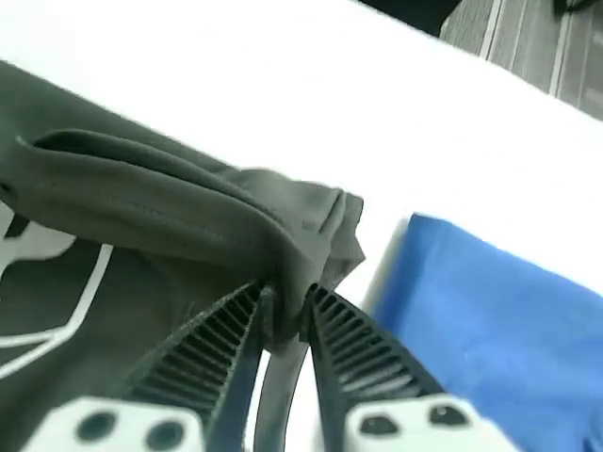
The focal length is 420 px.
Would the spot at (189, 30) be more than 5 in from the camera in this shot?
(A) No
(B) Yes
(B) Yes
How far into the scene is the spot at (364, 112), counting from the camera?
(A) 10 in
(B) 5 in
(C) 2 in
(A) 10 in
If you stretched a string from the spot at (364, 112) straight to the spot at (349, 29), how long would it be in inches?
2 in
